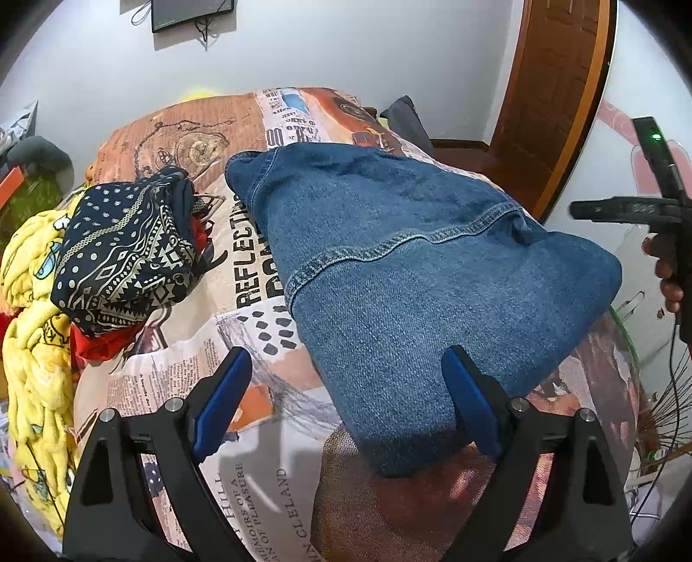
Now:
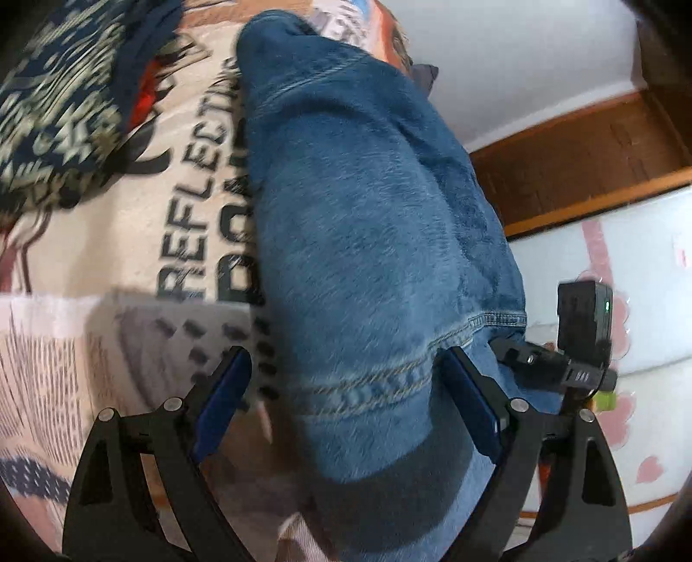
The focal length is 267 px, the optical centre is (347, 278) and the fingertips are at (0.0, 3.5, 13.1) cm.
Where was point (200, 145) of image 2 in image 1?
[239, 240]
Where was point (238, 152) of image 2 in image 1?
[260, 235]
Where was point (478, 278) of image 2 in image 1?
[435, 206]
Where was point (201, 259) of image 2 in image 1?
[257, 285]
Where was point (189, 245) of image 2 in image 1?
[250, 283]
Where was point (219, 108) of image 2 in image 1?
[241, 219]
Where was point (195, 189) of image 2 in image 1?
[245, 260]
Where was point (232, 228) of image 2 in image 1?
[271, 268]
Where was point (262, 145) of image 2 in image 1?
[263, 222]
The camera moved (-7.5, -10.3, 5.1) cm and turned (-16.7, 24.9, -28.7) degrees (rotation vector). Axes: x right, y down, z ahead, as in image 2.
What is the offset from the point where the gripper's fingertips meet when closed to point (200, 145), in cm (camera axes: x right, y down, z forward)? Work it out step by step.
In image 1: (239, 240)
Lens distortion: too large to triangulate
Depth ~ 12.6 cm
Right of the camera ~ -8.7 cm
Down from the camera ~ -7.9 cm
From the fingertips = (right, down, depth) - fingertips = (-8.7, -7.9, 12.6) - (0.0, 3.5, 13.1) = (-8.7, -11.4, -0.5) cm
Between the fingers? no
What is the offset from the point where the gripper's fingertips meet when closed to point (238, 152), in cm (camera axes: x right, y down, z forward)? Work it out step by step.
In image 1: (260, 235)
Lens distortion: too large to triangulate
Depth ~ 14.0 cm
Right of the camera ~ -6.7 cm
Down from the camera ~ -7.7 cm
From the fingertips = (right, down, depth) - fingertips = (-6.7, -7.7, 14.0) - (0.0, 3.5, 13.1) = (-6.7, -11.2, 0.9) cm
Between the fingers? no
